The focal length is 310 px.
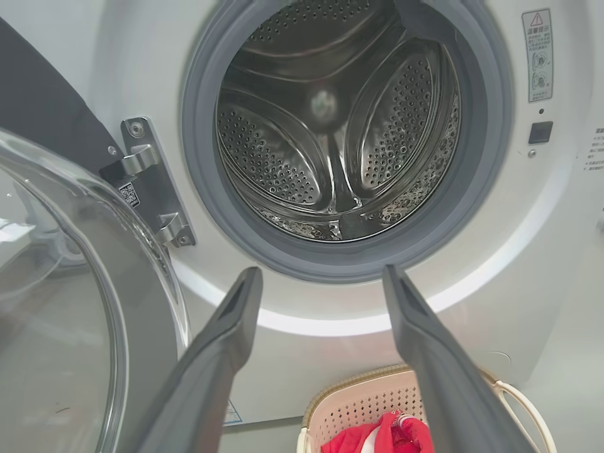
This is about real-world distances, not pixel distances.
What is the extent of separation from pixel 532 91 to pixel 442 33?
10.1cm

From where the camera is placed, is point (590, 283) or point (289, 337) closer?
point (289, 337)

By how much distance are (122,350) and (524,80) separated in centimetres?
40.1

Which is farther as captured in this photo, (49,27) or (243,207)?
(243,207)

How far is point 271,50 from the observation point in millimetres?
520

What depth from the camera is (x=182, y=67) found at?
0.838ft

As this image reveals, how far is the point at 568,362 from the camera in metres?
0.535

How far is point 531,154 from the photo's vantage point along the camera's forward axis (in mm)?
298

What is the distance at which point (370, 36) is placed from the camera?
1.589 feet

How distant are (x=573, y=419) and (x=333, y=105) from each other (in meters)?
0.667

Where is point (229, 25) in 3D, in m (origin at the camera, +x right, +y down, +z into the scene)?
(-0.057, -0.158, 0.240)

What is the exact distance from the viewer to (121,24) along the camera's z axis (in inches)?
9.03

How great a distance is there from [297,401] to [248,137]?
0.474m

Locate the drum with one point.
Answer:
(335,131)

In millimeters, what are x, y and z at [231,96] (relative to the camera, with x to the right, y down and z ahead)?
(-129, -238, 567)

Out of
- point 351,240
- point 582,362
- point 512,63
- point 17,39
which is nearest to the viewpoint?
point 17,39

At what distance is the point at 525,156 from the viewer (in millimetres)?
300

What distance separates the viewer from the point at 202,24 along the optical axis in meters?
0.239
